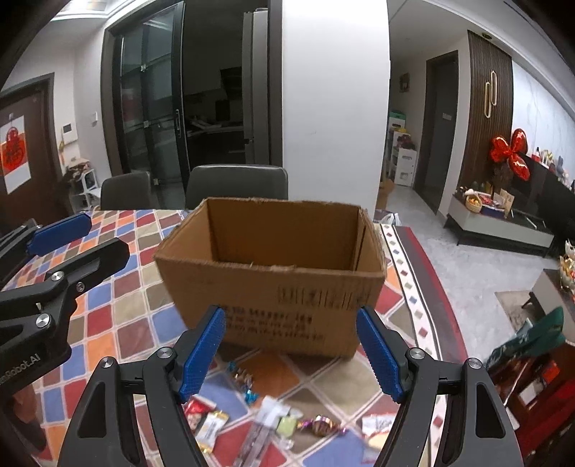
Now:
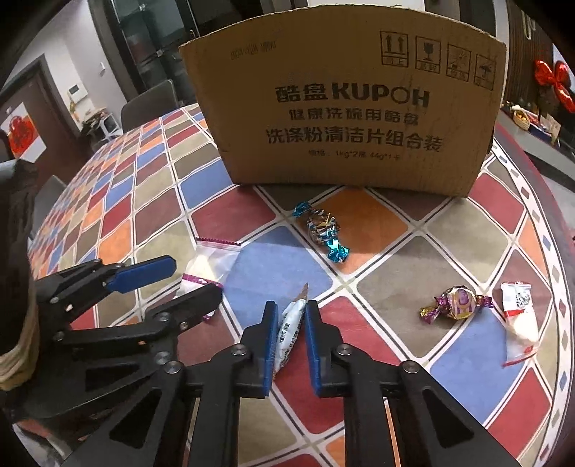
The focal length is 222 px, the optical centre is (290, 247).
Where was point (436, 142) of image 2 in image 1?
[319, 336]
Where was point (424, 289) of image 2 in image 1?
[302, 419]
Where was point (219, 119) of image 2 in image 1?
[181, 305]
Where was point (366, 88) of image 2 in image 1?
[269, 313]
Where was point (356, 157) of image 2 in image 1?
[267, 340]
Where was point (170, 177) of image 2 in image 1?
[143, 305]
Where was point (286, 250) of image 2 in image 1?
[220, 390]
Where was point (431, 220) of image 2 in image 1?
[318, 376]
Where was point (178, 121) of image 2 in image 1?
[149, 230]
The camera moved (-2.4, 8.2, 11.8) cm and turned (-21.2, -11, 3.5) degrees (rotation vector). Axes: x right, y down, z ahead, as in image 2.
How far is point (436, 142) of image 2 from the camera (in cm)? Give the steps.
Same point in image 1: (319, 336)
Lens distortion: too large to triangulate
Estimated depth ≈ 12.0 cm
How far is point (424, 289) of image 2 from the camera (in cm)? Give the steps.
Same point in image 1: (302, 419)
Lens distortion: too large to triangulate
Estimated depth ≈ 12.6 cm
